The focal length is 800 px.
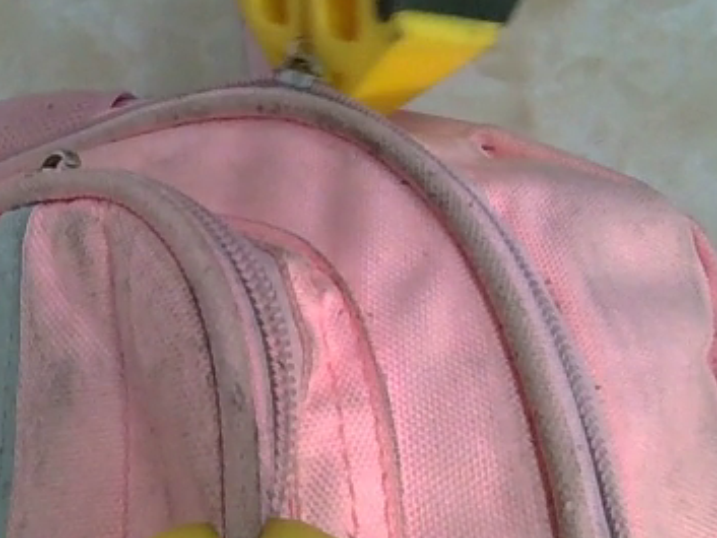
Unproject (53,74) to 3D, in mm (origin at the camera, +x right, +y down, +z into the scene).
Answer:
(-156, -101, 393)

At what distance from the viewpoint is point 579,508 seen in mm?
112

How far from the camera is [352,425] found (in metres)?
0.11

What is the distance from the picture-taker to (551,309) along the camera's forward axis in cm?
12.6

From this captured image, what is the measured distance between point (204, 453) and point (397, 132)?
0.221ft

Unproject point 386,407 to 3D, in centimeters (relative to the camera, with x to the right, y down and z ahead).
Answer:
(0.4, 1.9, 11.4)

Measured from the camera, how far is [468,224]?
5.13 inches

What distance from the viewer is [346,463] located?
0.350 ft

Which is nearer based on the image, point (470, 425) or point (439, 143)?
point (470, 425)

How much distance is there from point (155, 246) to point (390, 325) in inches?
1.44

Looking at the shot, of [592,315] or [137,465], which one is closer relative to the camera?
[137,465]

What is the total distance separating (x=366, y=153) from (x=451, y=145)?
0.02 meters

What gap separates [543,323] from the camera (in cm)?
12.4

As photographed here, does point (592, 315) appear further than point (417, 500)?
Yes

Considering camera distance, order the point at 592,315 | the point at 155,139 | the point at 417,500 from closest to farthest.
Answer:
the point at 417,500, the point at 592,315, the point at 155,139

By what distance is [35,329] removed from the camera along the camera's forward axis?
123mm

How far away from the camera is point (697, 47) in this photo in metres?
0.32

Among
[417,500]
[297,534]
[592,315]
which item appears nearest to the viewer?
[297,534]

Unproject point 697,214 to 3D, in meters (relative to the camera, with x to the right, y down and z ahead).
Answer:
(0.113, -0.018, 0.289)

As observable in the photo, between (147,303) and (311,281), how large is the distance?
0.02 meters

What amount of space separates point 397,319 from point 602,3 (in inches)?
10.10

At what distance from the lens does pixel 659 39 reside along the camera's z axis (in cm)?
32.0

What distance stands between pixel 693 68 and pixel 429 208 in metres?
0.22
